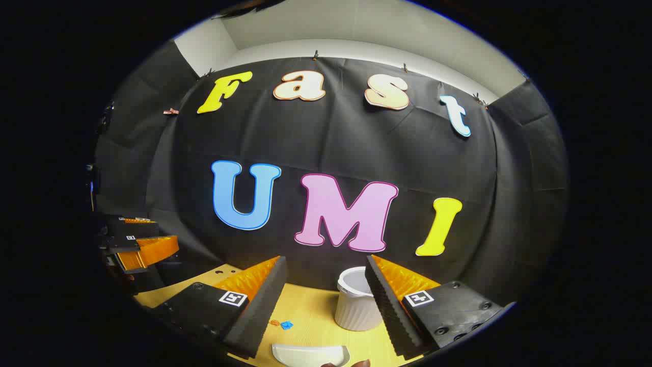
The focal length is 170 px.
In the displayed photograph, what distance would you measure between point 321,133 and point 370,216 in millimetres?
375

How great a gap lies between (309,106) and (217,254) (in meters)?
0.87

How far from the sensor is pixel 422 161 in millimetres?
543

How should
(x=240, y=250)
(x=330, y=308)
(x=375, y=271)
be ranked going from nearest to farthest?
(x=375, y=271)
(x=330, y=308)
(x=240, y=250)

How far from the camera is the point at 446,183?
1.791ft

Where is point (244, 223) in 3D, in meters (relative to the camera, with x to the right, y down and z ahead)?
(-0.323, 0.157, 0.564)

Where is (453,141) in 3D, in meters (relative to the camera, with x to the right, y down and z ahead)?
(0.563, -0.233, 0.535)

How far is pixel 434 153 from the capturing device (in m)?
0.54

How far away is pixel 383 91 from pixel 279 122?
1.465 feet

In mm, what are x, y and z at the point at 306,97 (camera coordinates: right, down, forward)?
(-80, -397, 537)

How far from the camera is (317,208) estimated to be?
55.4 cm

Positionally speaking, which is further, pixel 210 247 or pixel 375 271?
pixel 210 247

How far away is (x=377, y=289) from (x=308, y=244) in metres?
0.51

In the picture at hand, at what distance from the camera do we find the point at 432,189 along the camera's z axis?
21.61 inches

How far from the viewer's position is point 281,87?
528 millimetres

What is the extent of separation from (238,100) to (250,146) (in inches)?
10.33

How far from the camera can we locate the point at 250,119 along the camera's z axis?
20.91 inches

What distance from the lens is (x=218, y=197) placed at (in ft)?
1.82

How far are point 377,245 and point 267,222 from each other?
42.9 centimetres

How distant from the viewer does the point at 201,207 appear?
0.57 meters

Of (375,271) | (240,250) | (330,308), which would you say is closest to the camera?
(375,271)

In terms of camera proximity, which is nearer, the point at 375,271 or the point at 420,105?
the point at 375,271
